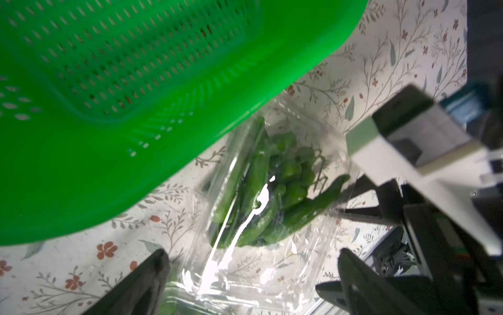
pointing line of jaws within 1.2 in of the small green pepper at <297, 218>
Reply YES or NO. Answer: NO.
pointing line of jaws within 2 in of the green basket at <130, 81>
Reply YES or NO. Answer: NO.
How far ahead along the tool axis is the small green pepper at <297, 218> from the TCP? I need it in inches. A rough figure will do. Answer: 3 in.
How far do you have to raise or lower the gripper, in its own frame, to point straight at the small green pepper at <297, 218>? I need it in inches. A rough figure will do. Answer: Go 2 in down.
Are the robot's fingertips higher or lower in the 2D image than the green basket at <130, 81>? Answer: In the 2D image, the robot's fingertips appear lower than the green basket at <130, 81>.
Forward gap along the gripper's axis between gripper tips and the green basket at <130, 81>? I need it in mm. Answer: 99 mm from the fingertips.
